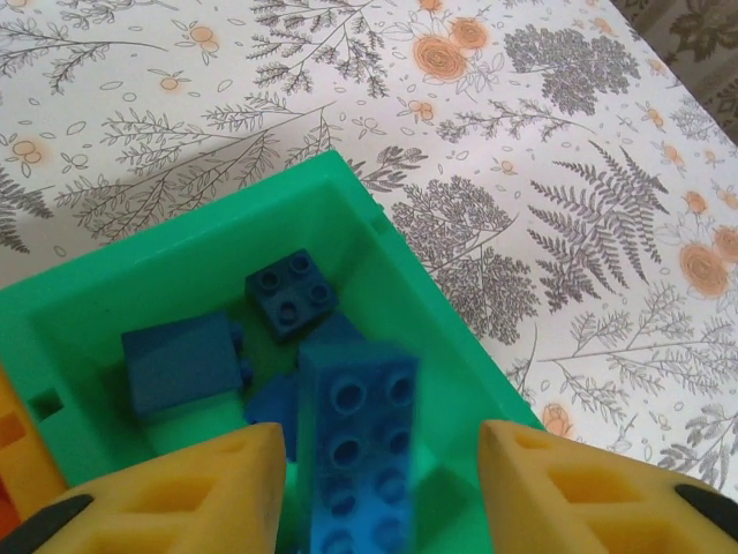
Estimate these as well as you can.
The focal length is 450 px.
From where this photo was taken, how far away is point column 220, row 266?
169 millimetres
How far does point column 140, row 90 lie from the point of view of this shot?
242 millimetres
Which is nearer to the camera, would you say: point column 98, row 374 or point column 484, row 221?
point column 98, row 374
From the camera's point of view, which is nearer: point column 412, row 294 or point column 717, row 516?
point column 717, row 516
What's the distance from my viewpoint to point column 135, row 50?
250 millimetres
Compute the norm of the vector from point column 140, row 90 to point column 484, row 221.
209 millimetres
